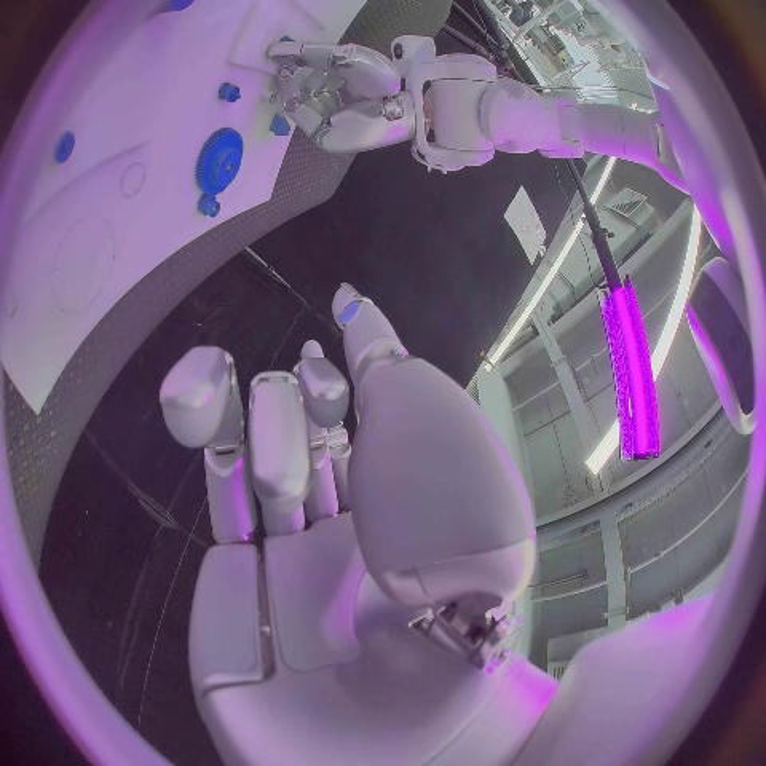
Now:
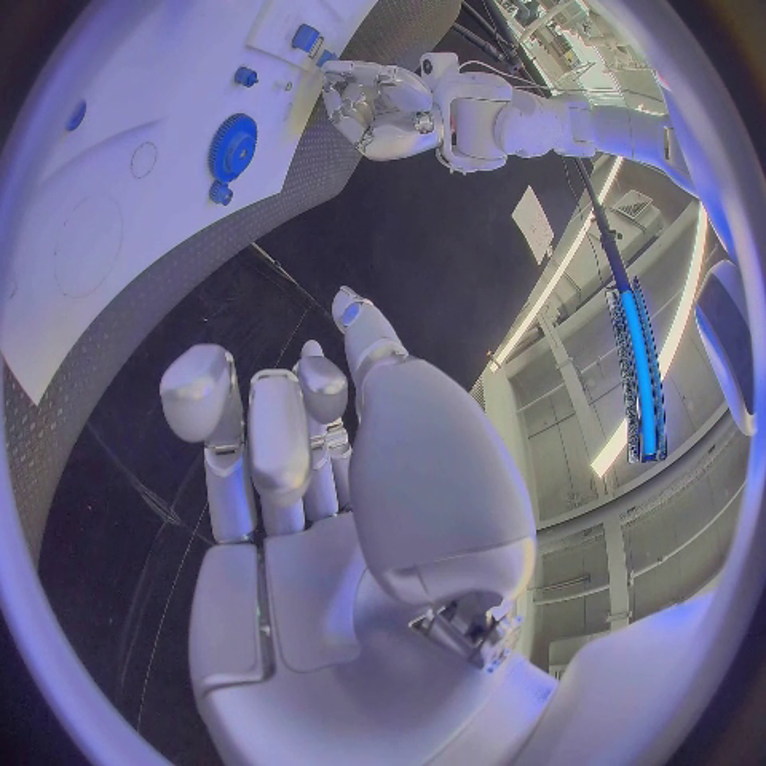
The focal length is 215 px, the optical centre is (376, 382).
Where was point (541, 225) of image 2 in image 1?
[534, 225]
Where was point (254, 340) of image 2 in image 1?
[248, 344]
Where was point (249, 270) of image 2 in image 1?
[242, 274]
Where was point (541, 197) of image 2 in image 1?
[533, 197]
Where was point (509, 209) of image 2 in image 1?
[501, 210]
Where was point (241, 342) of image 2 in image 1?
[237, 343]
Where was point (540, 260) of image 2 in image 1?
[532, 260]
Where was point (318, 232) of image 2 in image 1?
[310, 235]
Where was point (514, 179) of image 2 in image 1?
[506, 180]
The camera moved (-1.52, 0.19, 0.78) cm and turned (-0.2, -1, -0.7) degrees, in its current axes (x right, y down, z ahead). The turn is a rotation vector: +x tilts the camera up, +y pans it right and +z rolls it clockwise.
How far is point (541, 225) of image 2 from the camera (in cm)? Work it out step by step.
Same point in image 1: (534, 225)
Lens distortion: too large to triangulate
Depth by eye ≈ 89.4 cm
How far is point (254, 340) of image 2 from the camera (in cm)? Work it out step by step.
Same point in image 1: (248, 344)
Lens distortion: too large to triangulate
Depth by eye ≈ 73.1 cm
